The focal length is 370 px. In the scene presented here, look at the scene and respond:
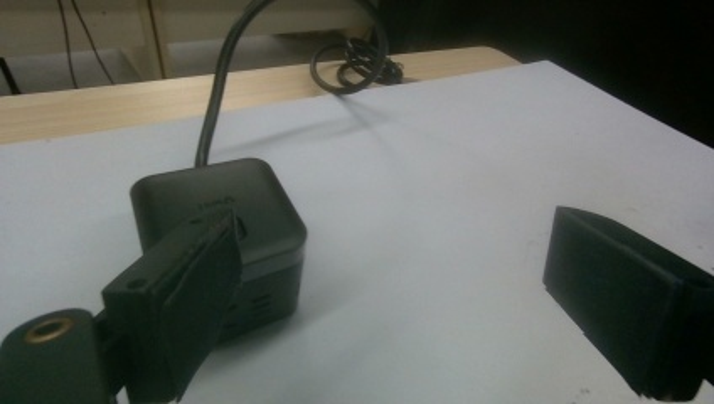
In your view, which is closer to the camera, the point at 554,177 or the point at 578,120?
the point at 554,177

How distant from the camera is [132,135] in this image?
0.843 feet

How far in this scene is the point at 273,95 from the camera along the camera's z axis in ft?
1.209

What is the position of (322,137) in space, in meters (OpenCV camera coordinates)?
(-0.028, -0.053, 0.295)

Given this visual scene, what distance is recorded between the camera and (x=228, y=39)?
0.220 meters

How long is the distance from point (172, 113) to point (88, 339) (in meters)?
0.305

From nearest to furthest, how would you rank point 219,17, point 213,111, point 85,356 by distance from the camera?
point 85,356 < point 213,111 < point 219,17

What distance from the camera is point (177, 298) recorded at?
6.4 centimetres

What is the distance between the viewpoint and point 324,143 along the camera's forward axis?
0.290 meters

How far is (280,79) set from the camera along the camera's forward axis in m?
0.391

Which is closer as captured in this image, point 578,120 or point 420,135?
point 420,135

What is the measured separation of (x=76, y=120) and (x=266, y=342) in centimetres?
25.2

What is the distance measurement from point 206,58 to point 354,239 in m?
1.591

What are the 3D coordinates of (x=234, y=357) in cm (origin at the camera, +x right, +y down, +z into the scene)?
(-5.5, 7.0, 16.4)

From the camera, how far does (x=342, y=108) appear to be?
333 millimetres

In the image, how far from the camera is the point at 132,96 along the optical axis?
32.3cm

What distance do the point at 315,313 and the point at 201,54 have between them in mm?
1660

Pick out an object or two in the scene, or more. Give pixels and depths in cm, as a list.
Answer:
- black cube-shaped box [263,212]: 15.1 cm
